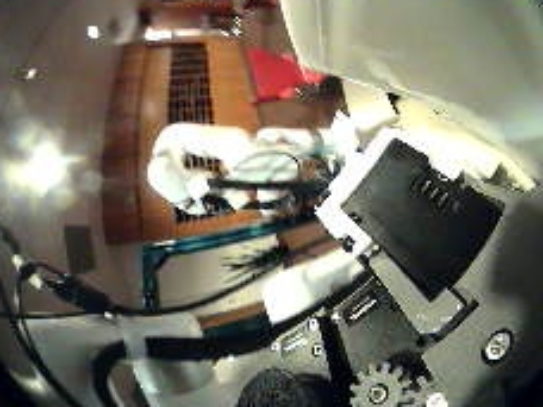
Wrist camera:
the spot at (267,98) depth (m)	1.09
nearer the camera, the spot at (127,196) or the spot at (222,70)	spot at (127,196)
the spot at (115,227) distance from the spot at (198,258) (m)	1.52
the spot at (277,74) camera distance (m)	1.05
